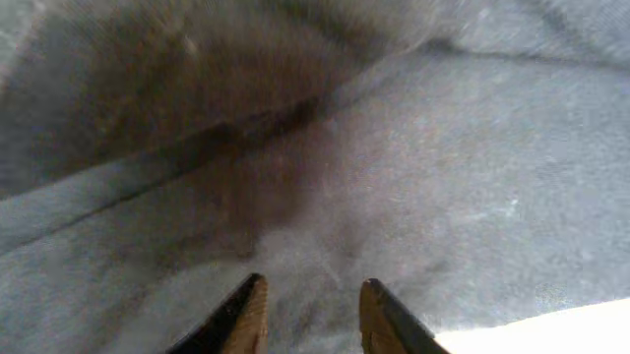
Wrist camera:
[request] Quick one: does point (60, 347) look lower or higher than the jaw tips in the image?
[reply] Lower
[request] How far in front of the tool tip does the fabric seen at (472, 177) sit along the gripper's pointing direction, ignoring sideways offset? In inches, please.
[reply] Around 1.1 in
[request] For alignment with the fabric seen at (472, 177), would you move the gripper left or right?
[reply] Right
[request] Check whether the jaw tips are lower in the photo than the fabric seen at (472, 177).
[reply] Yes
